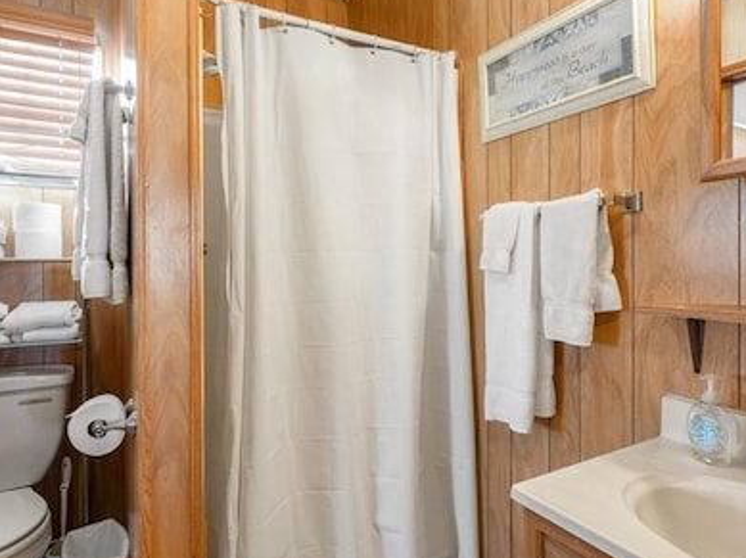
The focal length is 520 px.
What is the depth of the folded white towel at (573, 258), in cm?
128.6
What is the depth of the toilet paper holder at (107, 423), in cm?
124.9
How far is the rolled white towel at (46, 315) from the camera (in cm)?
173.9
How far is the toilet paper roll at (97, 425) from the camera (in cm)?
129.3
